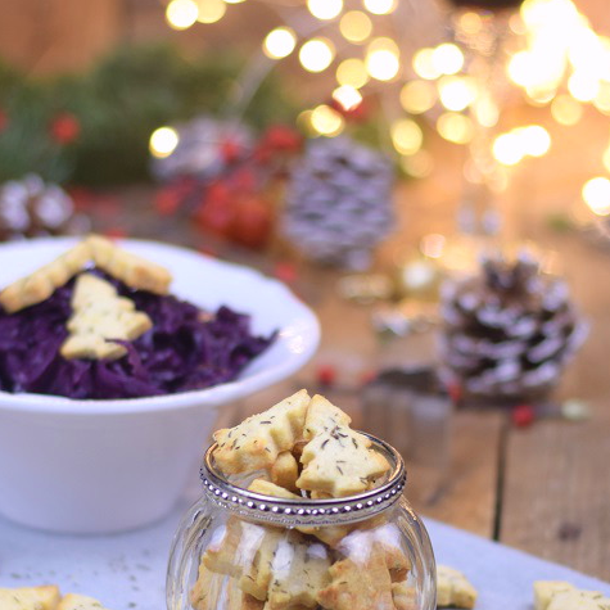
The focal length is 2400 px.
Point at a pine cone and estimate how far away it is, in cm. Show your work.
Position in the image: (507, 329)
Opposite edges: (453, 384), (559, 279)
Span in the image = sqrt((559 - 453)^2 + (384 - 279)^2) = 149 px
Real span: about 5.8 cm
Depth = focal length * real span / span in the image = 2400 * 5.8 / 149 = 93.4 cm
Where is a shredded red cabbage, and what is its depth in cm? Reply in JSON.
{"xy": [44, 331], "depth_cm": 80.3}
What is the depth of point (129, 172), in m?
1.179
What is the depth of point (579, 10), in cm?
136.1
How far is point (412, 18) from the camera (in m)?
1.288
